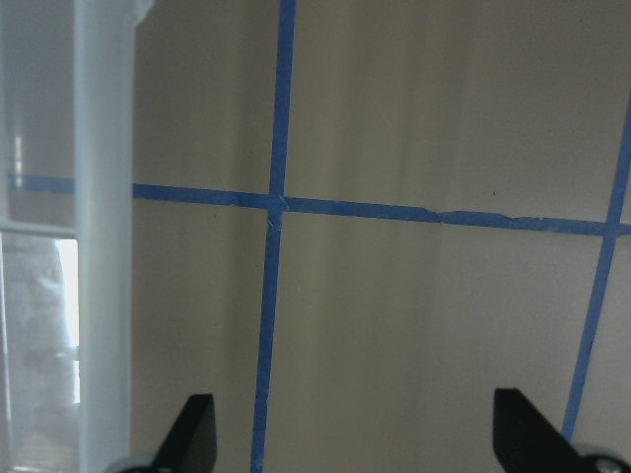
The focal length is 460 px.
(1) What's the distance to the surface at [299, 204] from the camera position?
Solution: about 31.5 centimeters
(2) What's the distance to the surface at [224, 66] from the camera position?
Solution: about 29.5 centimeters
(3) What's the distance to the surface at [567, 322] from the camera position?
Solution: about 33.9 centimeters
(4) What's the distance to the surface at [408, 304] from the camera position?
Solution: about 33.2 centimeters
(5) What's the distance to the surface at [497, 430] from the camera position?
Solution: about 14.3 centimeters
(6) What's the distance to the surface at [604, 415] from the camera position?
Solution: about 35.7 centimeters
